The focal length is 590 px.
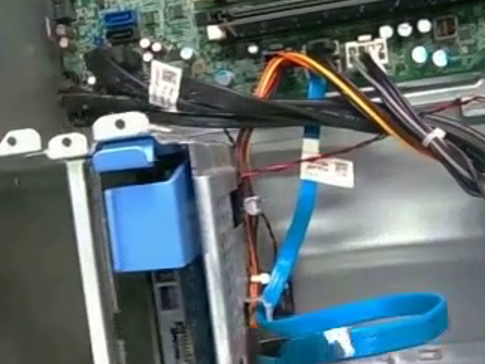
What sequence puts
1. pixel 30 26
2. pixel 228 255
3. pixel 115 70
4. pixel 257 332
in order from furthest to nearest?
1. pixel 30 26
2. pixel 115 70
3. pixel 257 332
4. pixel 228 255

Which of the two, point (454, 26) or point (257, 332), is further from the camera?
point (454, 26)

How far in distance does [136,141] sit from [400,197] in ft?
0.615

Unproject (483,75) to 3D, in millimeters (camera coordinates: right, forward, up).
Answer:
(119, 303, 53)

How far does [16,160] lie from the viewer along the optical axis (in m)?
0.195

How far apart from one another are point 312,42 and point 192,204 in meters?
0.132

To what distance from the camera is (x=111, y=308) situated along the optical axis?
0.189 metres

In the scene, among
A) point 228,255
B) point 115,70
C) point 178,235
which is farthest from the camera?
point 115,70

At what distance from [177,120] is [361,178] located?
0.117 metres

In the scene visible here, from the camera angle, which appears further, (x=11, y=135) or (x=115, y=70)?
(x=115, y=70)

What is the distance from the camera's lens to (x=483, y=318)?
1.055 feet

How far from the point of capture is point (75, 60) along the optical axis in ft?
1.063

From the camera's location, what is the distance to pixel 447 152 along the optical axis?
0.244 meters

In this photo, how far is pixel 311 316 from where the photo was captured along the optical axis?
217 millimetres

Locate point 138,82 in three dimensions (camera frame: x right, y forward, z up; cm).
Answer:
(-4.5, 25.4, 4.2)

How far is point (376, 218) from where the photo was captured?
326 mm

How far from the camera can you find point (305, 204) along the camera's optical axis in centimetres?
26.1

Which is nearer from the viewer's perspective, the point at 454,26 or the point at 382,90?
the point at 382,90

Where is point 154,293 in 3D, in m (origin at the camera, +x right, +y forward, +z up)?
(-0.028, 0.184, -0.035)

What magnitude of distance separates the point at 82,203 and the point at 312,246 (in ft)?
0.571

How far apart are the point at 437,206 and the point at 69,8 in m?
0.223

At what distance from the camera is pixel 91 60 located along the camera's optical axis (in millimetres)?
275

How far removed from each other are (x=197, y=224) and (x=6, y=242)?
0.338ft
